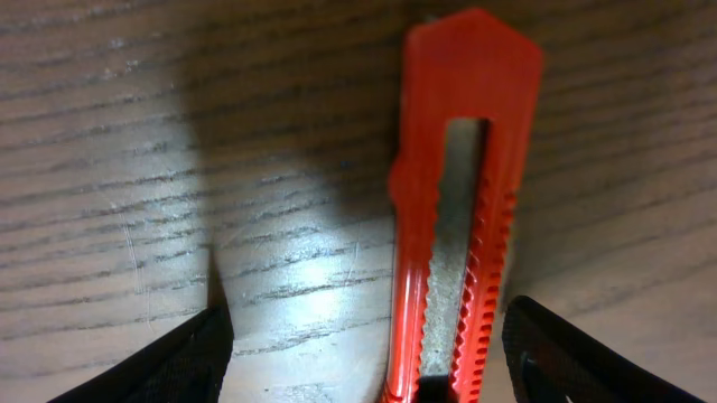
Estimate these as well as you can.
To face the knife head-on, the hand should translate 2.3 cm to the right and 3.4 cm up.
